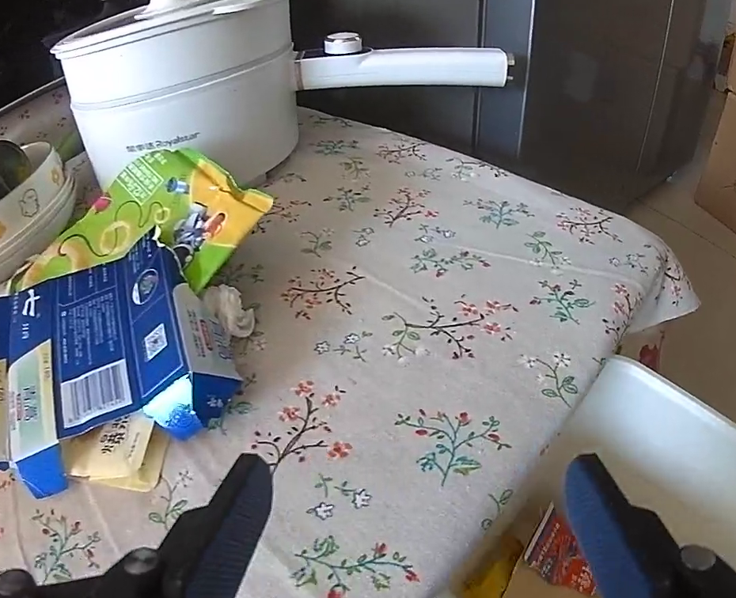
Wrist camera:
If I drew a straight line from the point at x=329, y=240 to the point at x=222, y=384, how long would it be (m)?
0.160 meters.
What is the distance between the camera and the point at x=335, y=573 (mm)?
185 millimeters.
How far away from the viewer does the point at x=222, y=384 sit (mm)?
238 millimeters.
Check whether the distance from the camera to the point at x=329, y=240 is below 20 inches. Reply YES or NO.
YES.
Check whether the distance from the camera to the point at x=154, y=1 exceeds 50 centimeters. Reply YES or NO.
NO.
